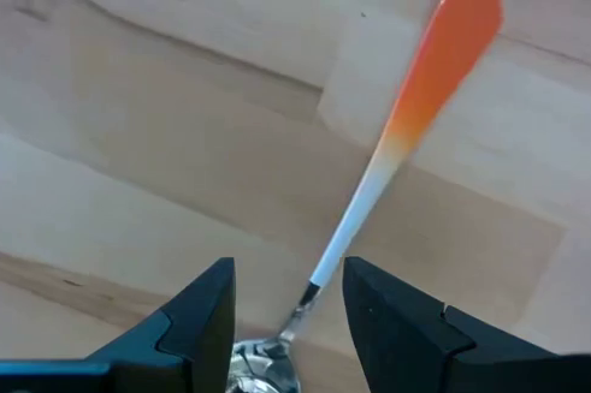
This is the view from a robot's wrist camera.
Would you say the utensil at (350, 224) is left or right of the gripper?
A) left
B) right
B) right
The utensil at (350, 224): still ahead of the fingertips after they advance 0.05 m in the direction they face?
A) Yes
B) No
B) No
